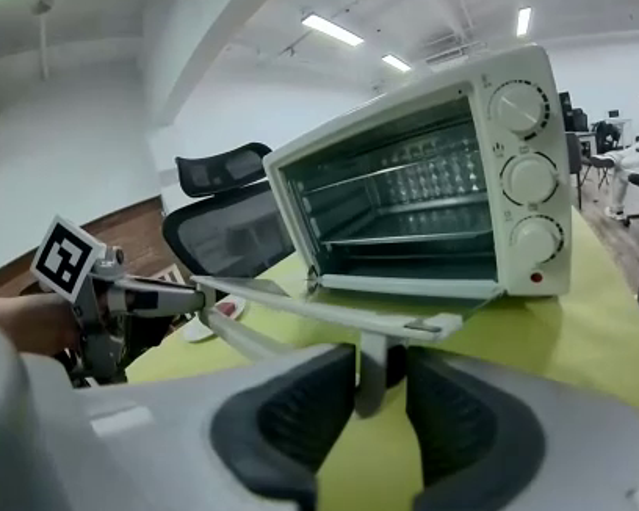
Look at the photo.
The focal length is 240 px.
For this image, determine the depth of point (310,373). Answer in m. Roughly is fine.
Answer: roughly 0.08 m
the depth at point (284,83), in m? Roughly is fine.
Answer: roughly 3.38 m
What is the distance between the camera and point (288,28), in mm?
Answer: roughly 2499 mm
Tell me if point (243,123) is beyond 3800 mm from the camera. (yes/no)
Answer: no
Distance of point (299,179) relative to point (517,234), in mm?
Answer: roughly 356 mm
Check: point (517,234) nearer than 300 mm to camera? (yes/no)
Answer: yes
